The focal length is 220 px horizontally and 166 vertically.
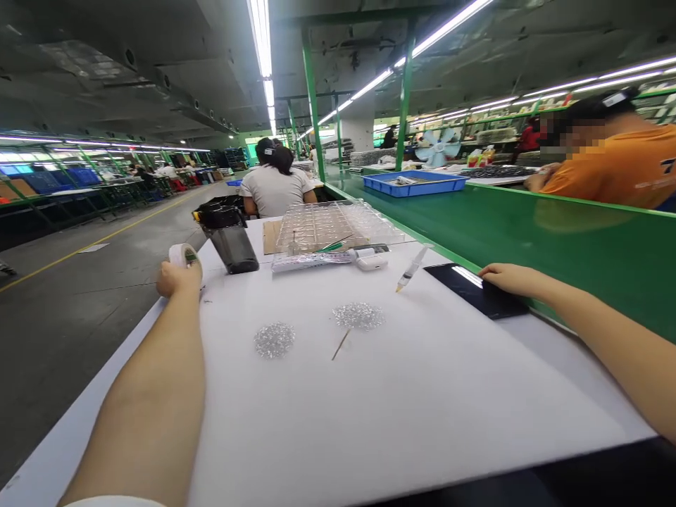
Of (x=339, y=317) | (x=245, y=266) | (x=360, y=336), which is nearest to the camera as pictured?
(x=360, y=336)

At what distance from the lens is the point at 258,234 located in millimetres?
721

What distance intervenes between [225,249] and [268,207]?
99.3 cm

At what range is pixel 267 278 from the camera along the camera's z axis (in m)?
0.443

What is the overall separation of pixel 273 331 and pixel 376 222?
1.731 feet

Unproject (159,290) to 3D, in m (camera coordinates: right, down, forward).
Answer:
(-0.311, 0.085, 0.355)

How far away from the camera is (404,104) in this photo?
1.536 metres

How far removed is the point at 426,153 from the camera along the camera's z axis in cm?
193.5

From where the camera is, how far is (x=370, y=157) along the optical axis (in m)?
2.771

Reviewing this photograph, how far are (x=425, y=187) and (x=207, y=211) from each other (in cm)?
102.4

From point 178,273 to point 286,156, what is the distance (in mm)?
1202

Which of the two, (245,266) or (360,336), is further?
(245,266)

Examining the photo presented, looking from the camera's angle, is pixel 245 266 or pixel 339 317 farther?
pixel 245 266

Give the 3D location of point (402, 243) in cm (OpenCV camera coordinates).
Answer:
(16.0, -3.3, 58.6)

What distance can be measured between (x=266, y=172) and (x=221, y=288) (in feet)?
3.793

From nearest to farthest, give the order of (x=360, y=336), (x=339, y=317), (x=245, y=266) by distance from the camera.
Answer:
(x=360, y=336) < (x=339, y=317) < (x=245, y=266)

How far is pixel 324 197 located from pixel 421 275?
1.607 meters

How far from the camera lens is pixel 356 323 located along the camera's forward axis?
11.90 inches

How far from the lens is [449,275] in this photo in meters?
0.410

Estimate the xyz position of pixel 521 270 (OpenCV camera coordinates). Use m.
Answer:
(0.260, 0.033, 0.350)

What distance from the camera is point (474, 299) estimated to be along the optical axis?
0.362 metres

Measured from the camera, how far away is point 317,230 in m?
0.656

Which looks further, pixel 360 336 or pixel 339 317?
pixel 339 317
